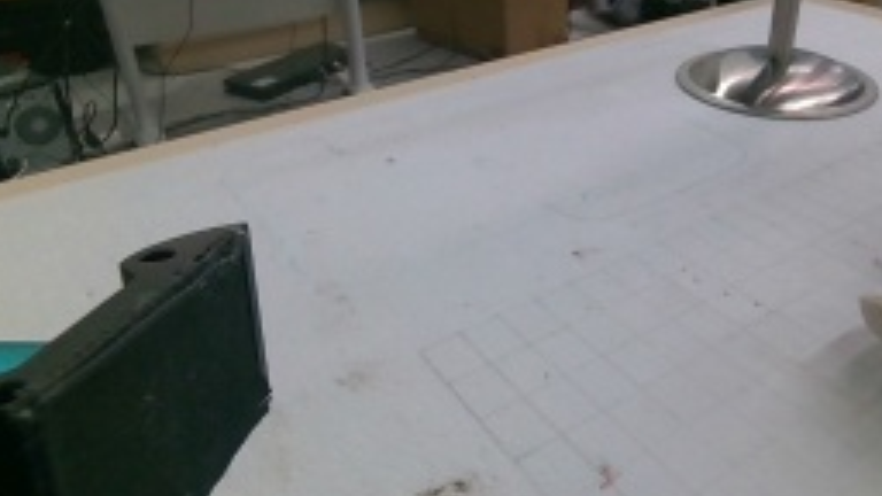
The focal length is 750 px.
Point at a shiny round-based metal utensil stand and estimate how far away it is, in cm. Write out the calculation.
Pixel: (811, 87)
Edges: (676, 74), (876, 91)
Apparent span = √((876 − 676)² + (91 − 74)²) = 201 px
Actual span ≈ 14.4 cm
Depth = focal length × actual span ÷ apparent span = 750 × 14.4 ÷ 201 = 53.7 cm
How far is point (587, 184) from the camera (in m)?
0.432
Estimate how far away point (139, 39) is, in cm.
180.3
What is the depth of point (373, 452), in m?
0.260
